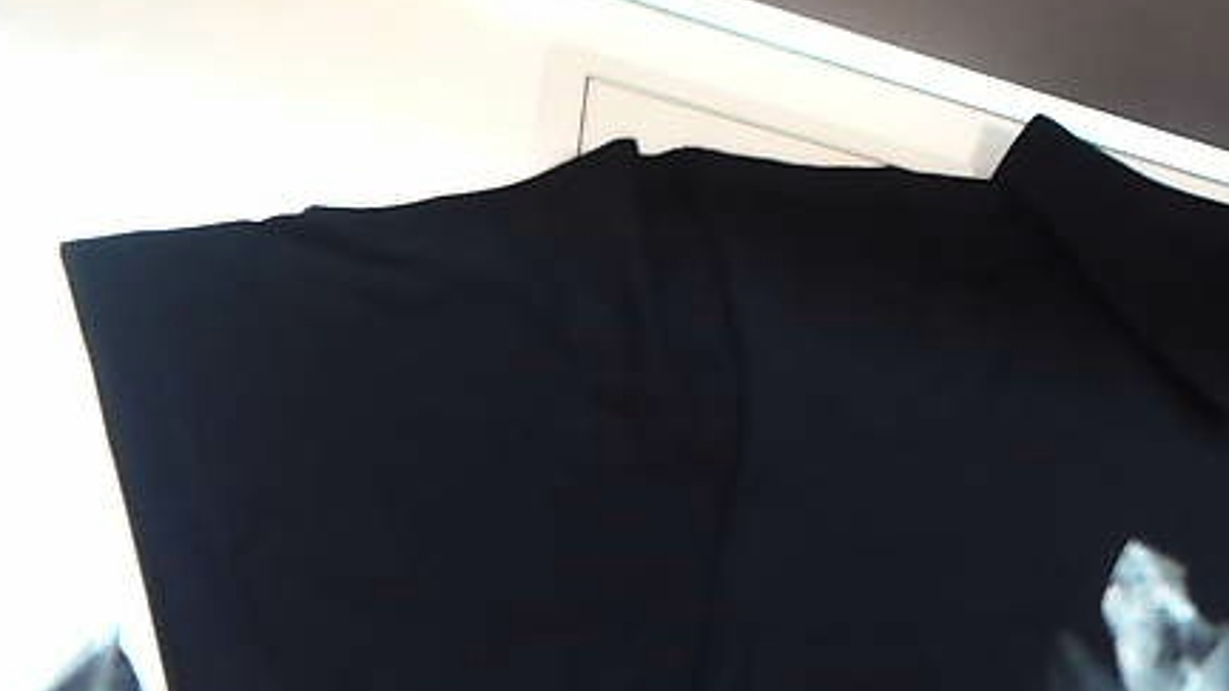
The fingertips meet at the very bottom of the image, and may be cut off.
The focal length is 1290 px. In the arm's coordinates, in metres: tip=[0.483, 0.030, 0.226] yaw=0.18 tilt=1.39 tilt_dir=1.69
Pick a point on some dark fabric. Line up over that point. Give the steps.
Dark fabric: at (624, 501)
Where the gripper would land: below the image
Offset right in the image ≈ 0.049 m
Offset up in the image ≈ 0.146 m
Image right, in the arm's axes = (cos(yaw), sin(yaw)) = (cos(0.18), sin(0.18)) = (0.984, 0.179)
Image up, in the arm's axes = (-sin(yaw), cos(yaw)) = (-0.179, 0.984)
Move = offset right × image right + offset up × image up = 0.049 × (0.984, 0.179) + 0.146 × (-0.179, 0.984) = (0.022, 0.152) m
Goal = tip + move = (0.483, 0.030) + (0.022, 0.152) = (0.505, 0.182) m
Length of the move = √(0.022² + 0.152²) = 0.154 m
Lined up before moving (within 0.02 m)? 0.154 ≥ 0.02, so no
